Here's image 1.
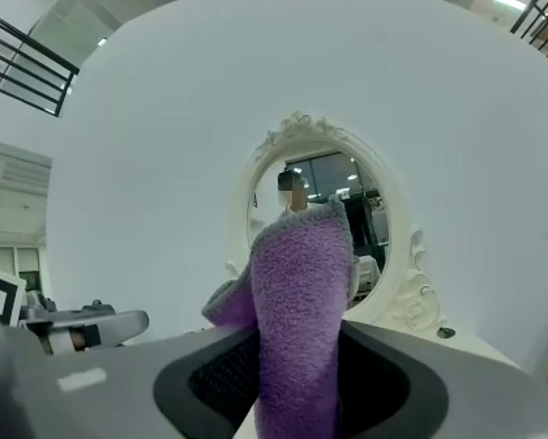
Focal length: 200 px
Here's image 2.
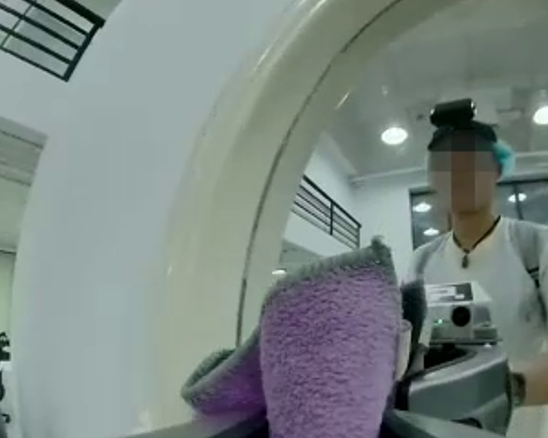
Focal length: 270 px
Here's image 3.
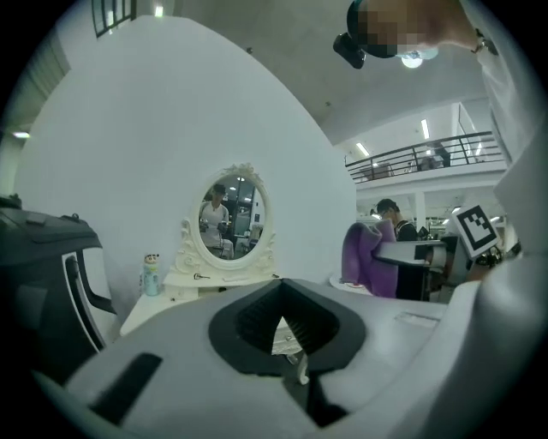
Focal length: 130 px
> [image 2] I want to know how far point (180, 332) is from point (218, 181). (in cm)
around 9.2 cm
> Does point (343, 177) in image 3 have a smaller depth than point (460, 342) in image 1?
no
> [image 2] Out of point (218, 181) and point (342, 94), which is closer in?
point (218, 181)
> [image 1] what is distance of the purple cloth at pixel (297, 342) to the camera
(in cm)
around 8.2 cm
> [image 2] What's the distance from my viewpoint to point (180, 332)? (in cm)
around 15.6 cm
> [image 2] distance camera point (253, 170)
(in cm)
around 17.6 cm
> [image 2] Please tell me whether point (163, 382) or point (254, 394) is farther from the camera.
point (163, 382)
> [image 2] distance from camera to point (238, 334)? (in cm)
around 16.0 cm
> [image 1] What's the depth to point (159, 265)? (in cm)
around 74.8 cm
